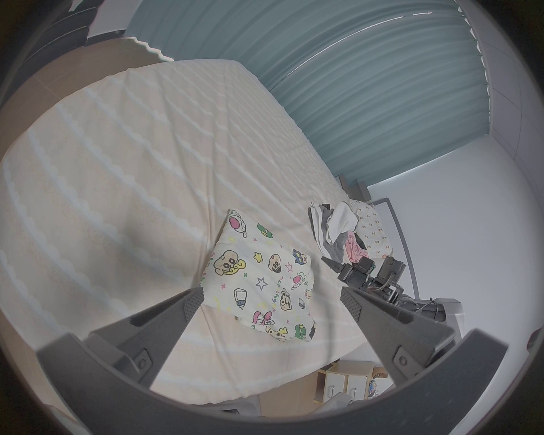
Depth reading at the surface at (282, 94)? I need it in cm. A rough figure will do.
105

At what distance from the camera does the surface at (197, 185) appear? I need it in cm. A rough figure will do.
26

Of the two, the surface at (293, 224) and the surface at (304, 296), which is closest to the camera?
surface at (304, 296)

Need depth of the surface at (298, 186) from the camera. I need it in cm. A rough figure will do.
63

The surface at (346, 105) is how far from the camera? I need it in cm. A rough figure will do.
103

